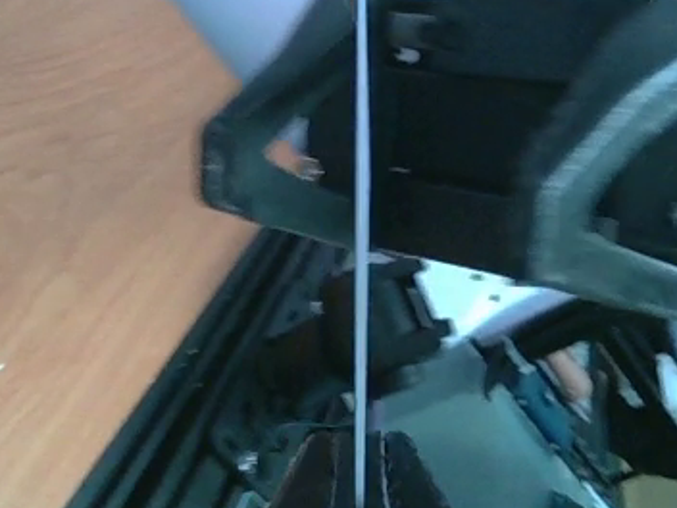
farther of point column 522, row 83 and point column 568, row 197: Point column 522, row 83.
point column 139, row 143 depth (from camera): 60 cm.
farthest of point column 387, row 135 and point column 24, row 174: Point column 24, row 174.
